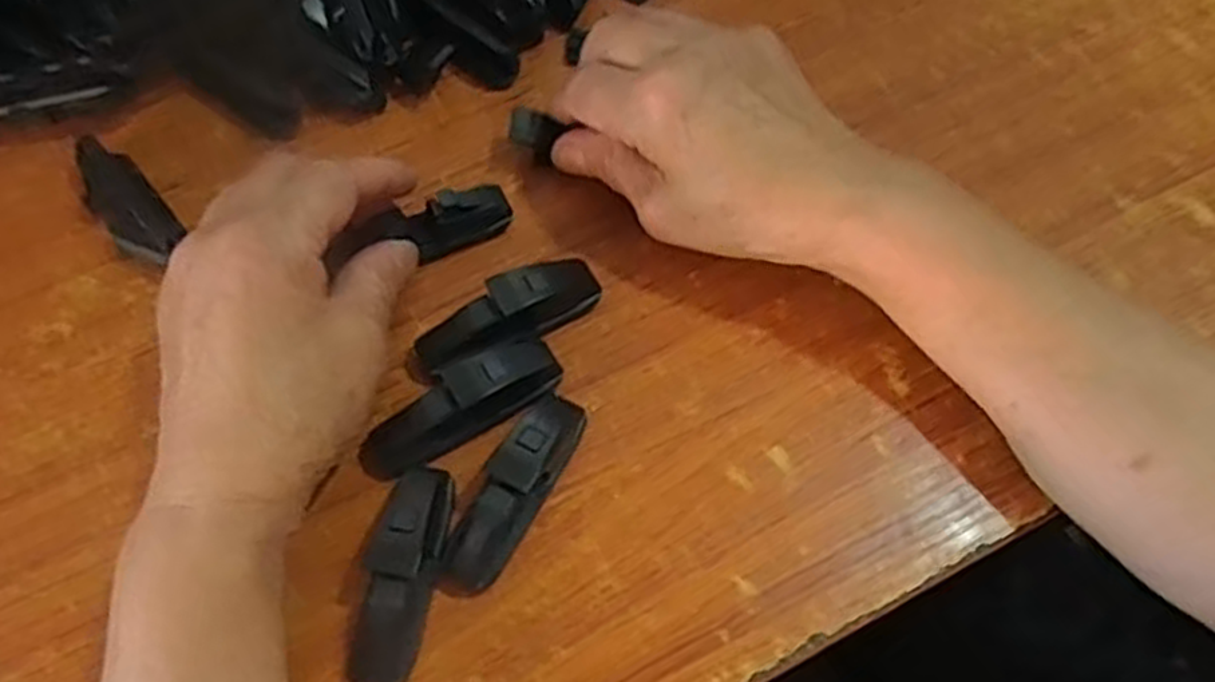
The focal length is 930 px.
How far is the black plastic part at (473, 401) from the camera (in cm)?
34.0
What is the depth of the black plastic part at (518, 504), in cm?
32.5
